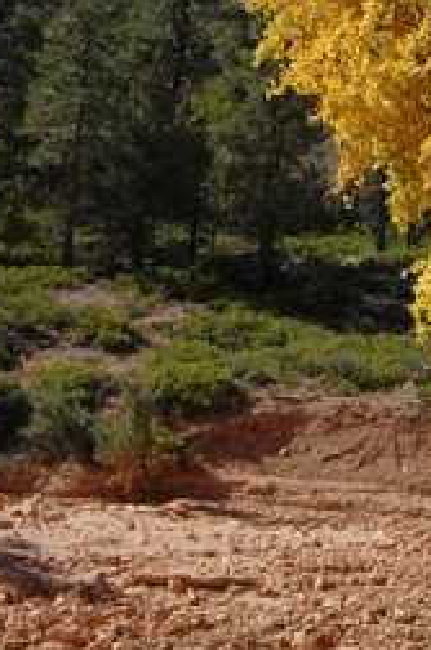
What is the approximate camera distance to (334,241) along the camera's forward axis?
1471 inches

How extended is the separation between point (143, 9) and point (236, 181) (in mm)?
12012

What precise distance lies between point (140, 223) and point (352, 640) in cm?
1966

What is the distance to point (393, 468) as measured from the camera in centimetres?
2342

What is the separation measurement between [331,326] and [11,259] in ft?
27.4

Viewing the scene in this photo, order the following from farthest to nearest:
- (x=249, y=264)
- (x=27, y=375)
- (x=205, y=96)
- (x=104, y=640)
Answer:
(x=205, y=96) > (x=249, y=264) > (x=27, y=375) > (x=104, y=640)

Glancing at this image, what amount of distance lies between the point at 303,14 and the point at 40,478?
47.6 ft

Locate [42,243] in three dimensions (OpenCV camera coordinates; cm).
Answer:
(-420, -200, 3569)

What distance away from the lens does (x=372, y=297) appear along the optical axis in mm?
31453

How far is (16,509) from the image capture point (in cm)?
2019

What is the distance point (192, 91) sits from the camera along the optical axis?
128 feet

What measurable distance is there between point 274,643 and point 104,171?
66.3 feet

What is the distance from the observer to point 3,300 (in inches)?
1152

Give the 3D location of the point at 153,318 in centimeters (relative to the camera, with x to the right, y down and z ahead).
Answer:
(-125, -14, 2964)

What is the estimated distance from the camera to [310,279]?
1275 inches

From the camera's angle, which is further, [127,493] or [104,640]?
[127,493]

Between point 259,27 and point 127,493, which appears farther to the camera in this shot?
point 259,27

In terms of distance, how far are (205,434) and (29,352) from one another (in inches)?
190

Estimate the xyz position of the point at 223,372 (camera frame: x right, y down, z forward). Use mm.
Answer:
(137, 796, 24813)

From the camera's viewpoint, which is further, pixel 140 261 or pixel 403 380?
pixel 140 261

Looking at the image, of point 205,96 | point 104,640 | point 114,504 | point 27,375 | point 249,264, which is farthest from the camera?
point 205,96

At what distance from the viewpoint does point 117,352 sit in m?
27.4

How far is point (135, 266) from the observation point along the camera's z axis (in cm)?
3340
